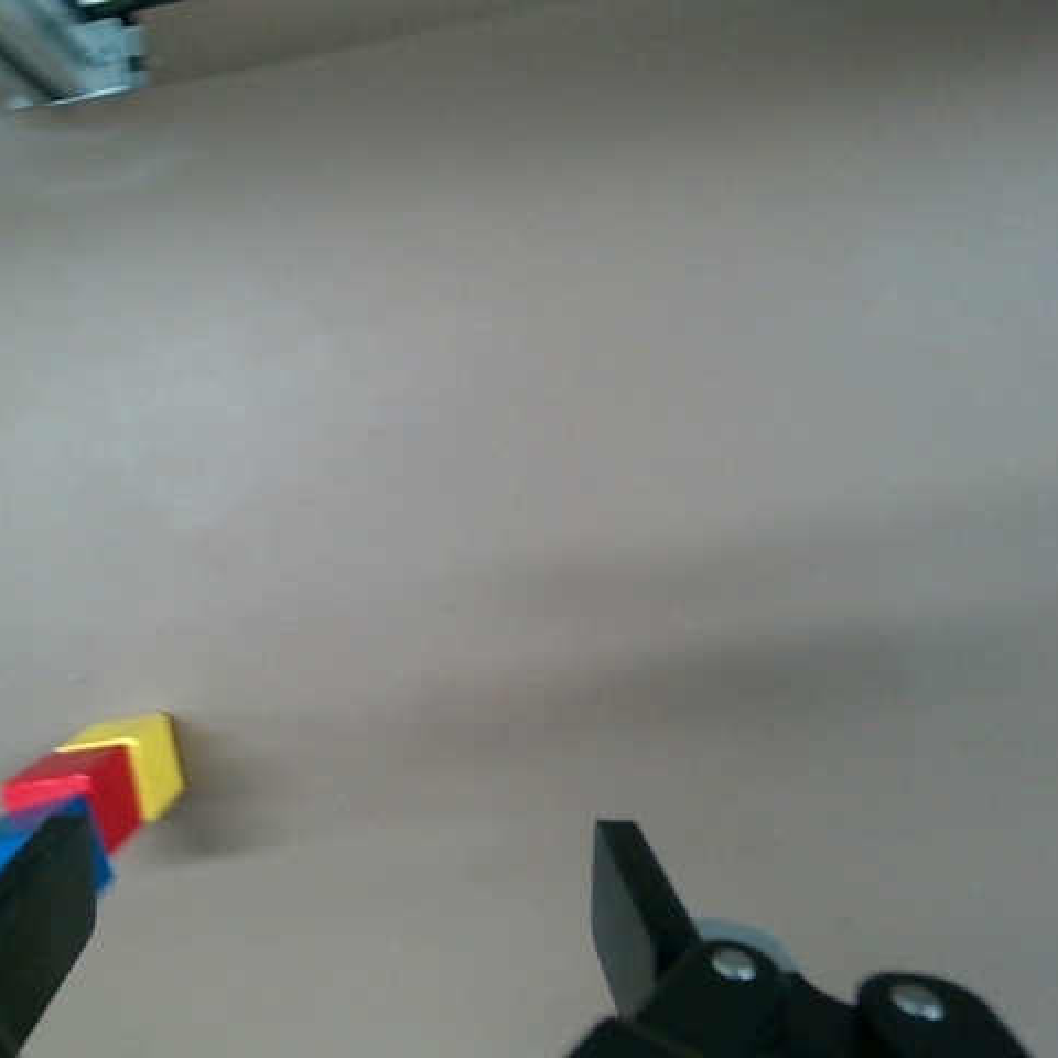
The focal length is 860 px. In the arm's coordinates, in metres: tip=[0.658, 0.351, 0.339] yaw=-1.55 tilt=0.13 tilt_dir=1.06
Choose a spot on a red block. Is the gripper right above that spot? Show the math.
Red block: pixel (98, 776)
Where the gripper would land: (448, 602)
Error right in the picture ~ -0.177 m
Error up in the picture ~ -0.077 m
Picture right, in the arm's axes = (cos(yaw), sin(yaw)) = (cos(-1.55), sin(-1.55)) = (0.021, -1.000)
Picture up, in the arm's axes = (-sin(yaw), cos(yaw)) = (1.000, 0.021)
Move = error right * picture right + error up * picture up = -0.177 * (0.021, -1.000) + (-0.077) * (1.000, 0.021) = (-0.081, 0.175) m
New position = tip + move = (0.658, 0.351) + (-0.081, 0.175) = (0.577, 0.526) m
Distance to move = sqrt((-0.081)**2 + 0.175**2) = 0.193 m
Lined up (within 0.02 m)? 0.193 >= 0.02, so no
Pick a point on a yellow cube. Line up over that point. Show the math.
Yellow cube: pixel (146, 737)
Where the gripper would land: (448, 602)
Error right in the picture ~ -0.174 m
Error up in the picture ~ -0.072 m
Picture right, in the arm's axes = (cos(yaw), sin(yaw)) = (cos(-1.55), sin(-1.55)) = (0.021, -1.000)
Picture up, in the arm's axes = (-sin(yaw), cos(yaw)) = (1.000, 0.021)
Move = error right * picture right + error up * picture up = -0.174 * (0.021, -1.000) + (-0.072) * (1.000, 0.021) = (-0.076, 0.172) m
New position = tip + move = (0.658, 0.351) + (-0.076, 0.172) = (0.582, 0.523) m
Distance to move = sqrt((-0.076)**2 + 0.172**2) = 0.188 m
Lined up to begin with (within 0.02 m)? 0.188 >= 0.02, so no
